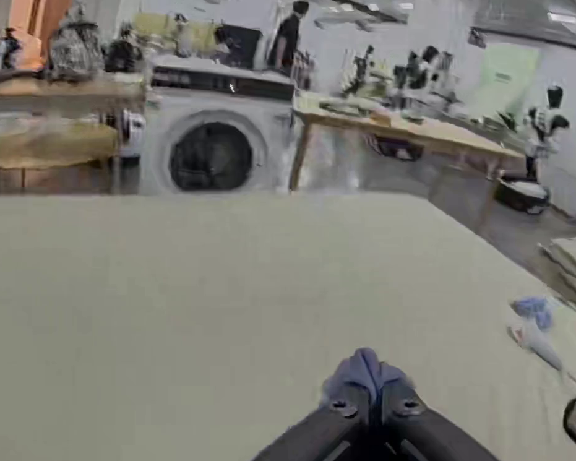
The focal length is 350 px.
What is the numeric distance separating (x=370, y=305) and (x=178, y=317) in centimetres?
33.2

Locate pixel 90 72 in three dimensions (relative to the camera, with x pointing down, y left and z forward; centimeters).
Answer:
(-62.5, 84.3, 123.7)

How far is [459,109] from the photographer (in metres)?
4.775

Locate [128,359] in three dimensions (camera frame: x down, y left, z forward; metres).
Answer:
(0.167, 0.218, 0.427)

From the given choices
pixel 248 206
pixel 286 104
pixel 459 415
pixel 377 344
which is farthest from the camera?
pixel 286 104

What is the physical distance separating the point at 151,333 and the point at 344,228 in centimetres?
54.8

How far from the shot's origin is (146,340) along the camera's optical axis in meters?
0.464

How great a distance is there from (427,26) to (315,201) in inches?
252.36

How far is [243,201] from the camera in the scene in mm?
923

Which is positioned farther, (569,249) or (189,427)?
(569,249)

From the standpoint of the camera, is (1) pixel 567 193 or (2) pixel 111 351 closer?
(2) pixel 111 351

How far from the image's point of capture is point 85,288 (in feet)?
1.725

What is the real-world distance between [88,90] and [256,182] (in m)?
0.801

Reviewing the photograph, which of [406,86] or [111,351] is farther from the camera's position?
[406,86]

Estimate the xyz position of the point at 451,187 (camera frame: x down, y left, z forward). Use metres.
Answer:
(-0.518, -1.904, 3.795)

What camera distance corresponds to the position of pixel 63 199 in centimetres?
76.5

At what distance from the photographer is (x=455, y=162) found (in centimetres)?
463.2

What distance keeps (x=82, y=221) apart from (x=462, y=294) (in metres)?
0.839

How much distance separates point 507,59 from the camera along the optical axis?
4.134 m

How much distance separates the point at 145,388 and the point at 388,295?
1.509 feet

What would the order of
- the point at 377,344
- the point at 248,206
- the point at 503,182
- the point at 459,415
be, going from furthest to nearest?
the point at 503,182, the point at 248,206, the point at 377,344, the point at 459,415

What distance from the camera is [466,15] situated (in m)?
5.490

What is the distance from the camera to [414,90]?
402.8 cm
